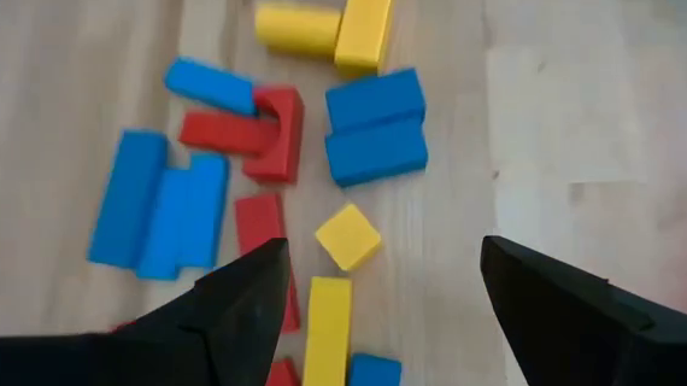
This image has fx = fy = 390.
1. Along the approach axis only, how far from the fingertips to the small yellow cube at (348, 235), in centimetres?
It's 10.9 cm.
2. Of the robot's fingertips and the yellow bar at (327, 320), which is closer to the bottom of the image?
The yellow bar at (327, 320) is closer to the bottom edge than the robot's fingertips.
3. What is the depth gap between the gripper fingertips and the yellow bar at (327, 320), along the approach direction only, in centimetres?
I'd say 9.7 cm.
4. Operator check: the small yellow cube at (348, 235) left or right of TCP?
I'm going with left.
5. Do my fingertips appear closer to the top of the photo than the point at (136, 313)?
Yes.
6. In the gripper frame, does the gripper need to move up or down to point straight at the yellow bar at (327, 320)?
To aim directly at the yellow bar at (327, 320), the end effector must shift, in its own frame, down.
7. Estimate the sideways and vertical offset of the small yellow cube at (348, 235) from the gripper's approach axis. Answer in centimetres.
Move the gripper 1.2 cm to the left and 5.2 cm down.
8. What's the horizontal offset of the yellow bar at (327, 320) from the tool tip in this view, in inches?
Something like 1.0 in to the left.
